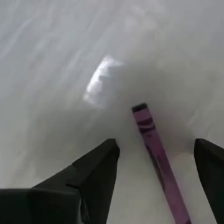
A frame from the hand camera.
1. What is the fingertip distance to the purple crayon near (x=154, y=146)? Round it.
About 1 centimetre
